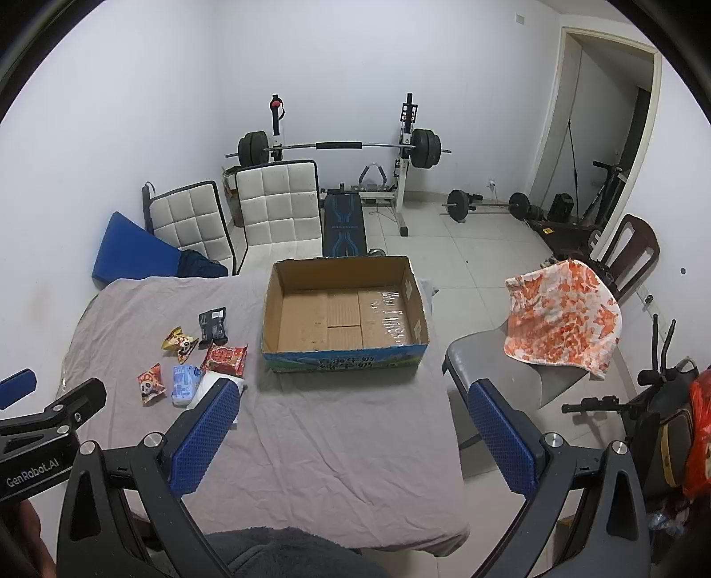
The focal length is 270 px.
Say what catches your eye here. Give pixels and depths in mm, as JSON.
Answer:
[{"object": "box", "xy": [344, 311], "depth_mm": 711}]

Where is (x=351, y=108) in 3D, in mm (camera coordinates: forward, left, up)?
(1779, 14, 1530)

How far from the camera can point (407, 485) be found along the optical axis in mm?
442

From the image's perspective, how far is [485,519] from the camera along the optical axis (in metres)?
0.844

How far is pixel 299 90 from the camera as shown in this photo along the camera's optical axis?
1619mm

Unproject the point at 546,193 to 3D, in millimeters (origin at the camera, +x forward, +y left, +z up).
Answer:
(2386, -2204, 1238)

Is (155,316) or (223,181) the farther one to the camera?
(223,181)

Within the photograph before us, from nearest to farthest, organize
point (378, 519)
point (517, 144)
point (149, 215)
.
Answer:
point (378, 519) < point (149, 215) < point (517, 144)

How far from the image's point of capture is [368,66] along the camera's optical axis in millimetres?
1511

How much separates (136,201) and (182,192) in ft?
0.822

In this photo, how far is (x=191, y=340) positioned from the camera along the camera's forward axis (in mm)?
619

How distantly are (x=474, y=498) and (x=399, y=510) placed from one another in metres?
0.855

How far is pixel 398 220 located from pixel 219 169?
5.146 ft

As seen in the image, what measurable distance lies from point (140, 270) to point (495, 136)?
2.865 m

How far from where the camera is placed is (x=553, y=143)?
189.6cm

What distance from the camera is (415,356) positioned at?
57.0 cm

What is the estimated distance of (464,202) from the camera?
7.190 ft

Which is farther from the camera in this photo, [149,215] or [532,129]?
[532,129]
